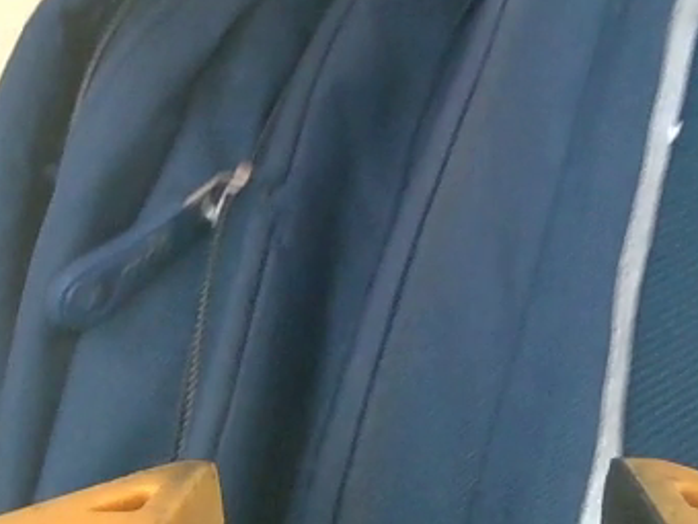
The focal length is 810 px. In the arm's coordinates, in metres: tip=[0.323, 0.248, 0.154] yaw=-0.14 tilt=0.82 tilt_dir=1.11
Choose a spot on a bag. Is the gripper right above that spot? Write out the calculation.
Bag: at (582, 233)
Spot straight below the gripper: (325, 484)
Gap right in the picture ≈ 0.055 m
Gap up in the picture ≈ 0.051 m
Picture right, in the arm's axes = (cos(yaw), sin(yaw)) = (cos(-0.14), sin(-0.14)) = (0.990, -0.140)
Picture up, in the arm's axes = (-sin(yaw), cos(yaw)) = (0.140, 0.990)
Move = gap right × picture right + gap up × picture up = 0.055 × (0.990, -0.140) + 0.051 × (0.140, 0.990) = (0.062, 0.043) m
New position = tip + move = (0.323, 0.248) + (0.062, 0.043) = (0.385, 0.291) m
Length of the move = √(0.062² + 0.043²) = 0.075 m
Lined up (within 0.02 m)? 0.075 ≥ 0.02, so no
